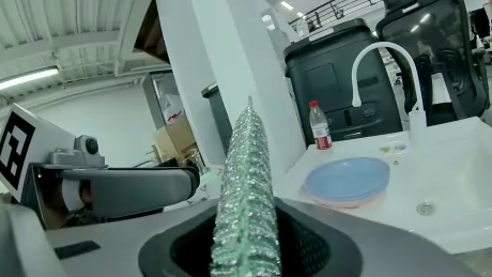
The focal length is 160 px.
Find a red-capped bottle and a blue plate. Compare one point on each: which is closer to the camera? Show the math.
Red-capped bottle: at (317, 124), depth ≈ 59.7 cm
Blue plate: at (348, 179), depth ≈ 44.8 cm
Compare the depths: 44.8 < 59.7
Closer to the camera: blue plate
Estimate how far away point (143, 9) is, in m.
1.569
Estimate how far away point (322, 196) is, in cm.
38.9
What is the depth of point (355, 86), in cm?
46.8
